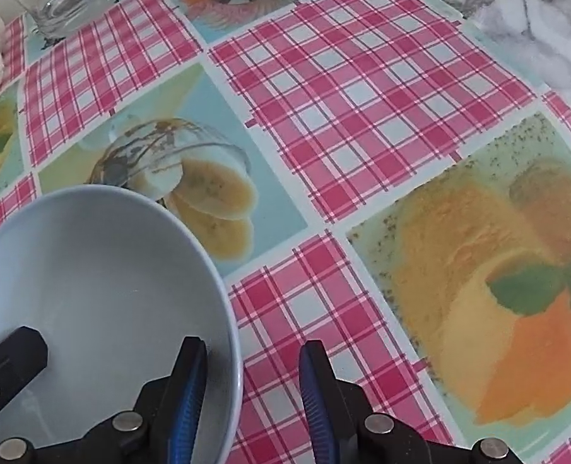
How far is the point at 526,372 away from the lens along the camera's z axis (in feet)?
0.38

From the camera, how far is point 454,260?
0.14 meters

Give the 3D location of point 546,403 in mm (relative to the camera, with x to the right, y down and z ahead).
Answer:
(100, 62, 111)

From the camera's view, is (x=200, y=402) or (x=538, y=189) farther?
(x=538, y=189)

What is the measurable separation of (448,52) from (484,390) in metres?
0.16

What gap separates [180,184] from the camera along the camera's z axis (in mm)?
169

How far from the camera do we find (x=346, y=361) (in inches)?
5.17

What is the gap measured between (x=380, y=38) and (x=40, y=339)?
0.21 m

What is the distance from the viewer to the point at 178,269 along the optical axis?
125mm

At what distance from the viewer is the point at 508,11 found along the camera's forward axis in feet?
0.59

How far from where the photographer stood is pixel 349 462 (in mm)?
65

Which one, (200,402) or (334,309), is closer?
(200,402)

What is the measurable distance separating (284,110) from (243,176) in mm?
38

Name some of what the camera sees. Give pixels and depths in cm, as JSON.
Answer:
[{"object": "blue bowl", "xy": [91, 283], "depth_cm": 13.3}]

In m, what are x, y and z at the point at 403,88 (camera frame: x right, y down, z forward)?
(0.056, -0.068, 0.168)

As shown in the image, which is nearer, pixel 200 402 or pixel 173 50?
pixel 200 402

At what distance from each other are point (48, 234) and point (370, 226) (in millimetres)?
123

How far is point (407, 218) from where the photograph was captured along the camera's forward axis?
145mm
